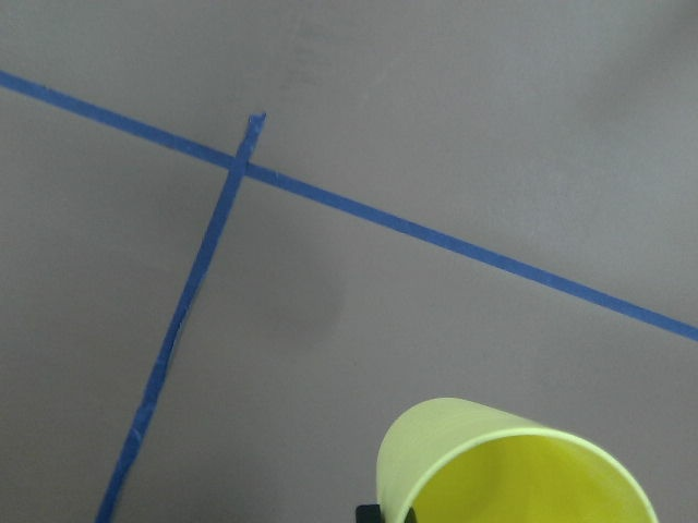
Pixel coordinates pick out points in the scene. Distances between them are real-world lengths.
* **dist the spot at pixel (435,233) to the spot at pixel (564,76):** 0.16 meters
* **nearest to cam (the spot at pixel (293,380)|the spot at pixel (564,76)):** the spot at pixel (293,380)
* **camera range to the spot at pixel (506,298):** 0.35 meters
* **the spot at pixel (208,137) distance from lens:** 0.33 meters
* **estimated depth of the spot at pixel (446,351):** 0.34 meters
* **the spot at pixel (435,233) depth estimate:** 0.35 meters
